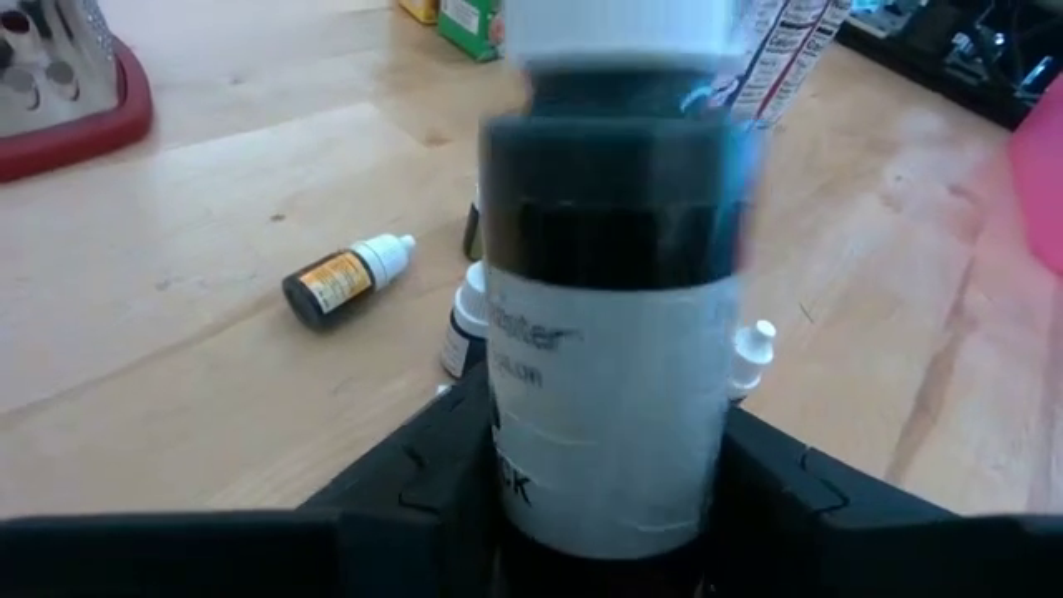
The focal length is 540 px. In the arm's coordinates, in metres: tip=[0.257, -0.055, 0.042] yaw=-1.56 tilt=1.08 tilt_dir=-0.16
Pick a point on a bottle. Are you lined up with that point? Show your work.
Bottle: pixel (607, 299)
Spot straight below the gripper: (512, 501)
Error right in the image: about -0.018 m, after correcting for the viewing angle (in raw pixels, the point is right of the landing spot)
Error up in the image: about -0.020 m, after correcting for the viewing angle (in raw pixels, the point is above the landing spot)
Image right, in the arm's axes = (cos(yaw), sin(yaw)) = (cos(-1.56), sin(-1.56)) = (0.011, -1.000)
Image up, in the arm's axes = (-sin(yaw), cos(yaw)) = (1.000, 0.011)
Move = error right * image right + error up * image up = -0.018 * (0.011, -1.000) + (-0.020) * (1.000, 0.011) = (-0.020, 0.018) m
Target = tip + move = (0.257, -0.055) + (-0.020, 0.018) = (0.237, -0.037) m
Distance to move = sqrt((-0.020)^2 + 0.018^2) = 0.027 m
Lined up (within 0.02 m)? 0.027 >= 0.02, so no
